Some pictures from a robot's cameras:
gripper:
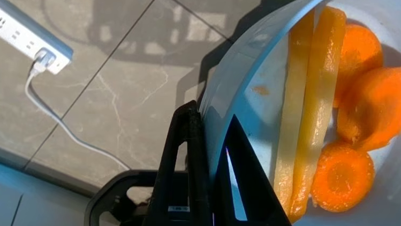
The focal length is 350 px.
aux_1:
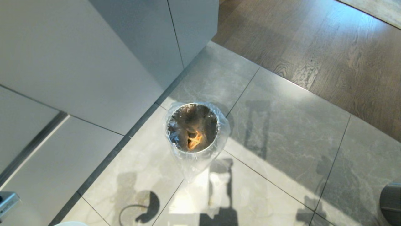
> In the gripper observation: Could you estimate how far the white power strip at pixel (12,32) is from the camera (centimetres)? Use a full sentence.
Relative to the camera, the white power strip at pixel (12,32) sits at a depth of 62.3 centimeters.
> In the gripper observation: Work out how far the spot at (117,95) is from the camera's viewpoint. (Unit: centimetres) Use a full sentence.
Looking through the camera, the spot at (117,95) is about 78.3 centimeters away.
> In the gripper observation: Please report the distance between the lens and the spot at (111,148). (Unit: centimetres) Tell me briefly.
The spot at (111,148) sits 91.2 centimeters from the camera.
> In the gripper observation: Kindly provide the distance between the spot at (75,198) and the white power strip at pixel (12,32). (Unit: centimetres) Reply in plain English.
Straight-line distance, the spot at (75,198) to the white power strip at pixel (12,32): 55.1 centimeters.
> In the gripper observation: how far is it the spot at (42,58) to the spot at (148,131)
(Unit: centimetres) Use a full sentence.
The 3D distance between the spot at (42,58) and the spot at (148,131) comes to 31.6 centimeters.
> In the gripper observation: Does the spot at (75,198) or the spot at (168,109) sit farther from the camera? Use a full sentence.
From the camera's viewpoint, the farther of the spot at (75,198) and the spot at (168,109) is the spot at (75,198).
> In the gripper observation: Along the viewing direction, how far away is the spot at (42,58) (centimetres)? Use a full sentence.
In camera coordinates, the spot at (42,58) has a depth of 65.4 centimeters.
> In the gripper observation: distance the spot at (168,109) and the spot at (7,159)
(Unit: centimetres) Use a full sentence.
The Euclidean distance from the spot at (168,109) to the spot at (7,159) measures 49.5 centimeters.
